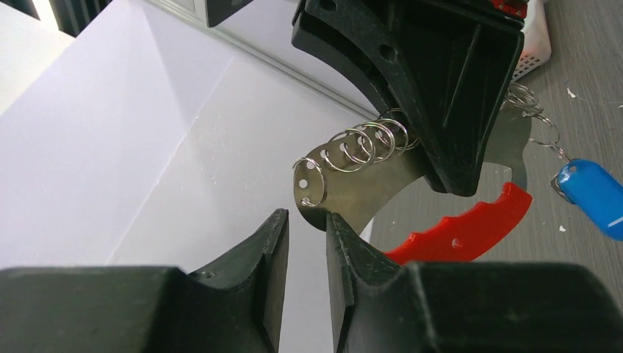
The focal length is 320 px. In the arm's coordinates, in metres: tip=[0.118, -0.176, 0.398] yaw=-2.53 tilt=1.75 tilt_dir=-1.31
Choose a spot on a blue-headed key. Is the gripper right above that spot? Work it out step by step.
Blue-headed key: pixel (588, 195)
Where the gripper would land: (306, 216)
Gap right in the picture ≈ 0.070 m
Gap up in the picture ≈ 0.024 m
Picture right, in the arm's axes = (cos(yaw), sin(yaw)) = (cos(-2.53), sin(-2.53)) = (-0.819, -0.574)
Picture up, in the arm's axes = (-sin(yaw), cos(yaw)) = (0.574, -0.819)
Move = gap right × picture right + gap up × picture up = 0.070 × (-0.819, -0.574) + 0.024 × (0.574, -0.819) = (-0.044, -0.060) m
New position = tip + move = (0.118, -0.176) + (-0.044, -0.060) = (0.074, -0.236) m
Distance to move = √((-0.044)² + (-0.060)²) = 0.074 m
Lined up (within 0.02 m)? 0.074 ≥ 0.02, so no
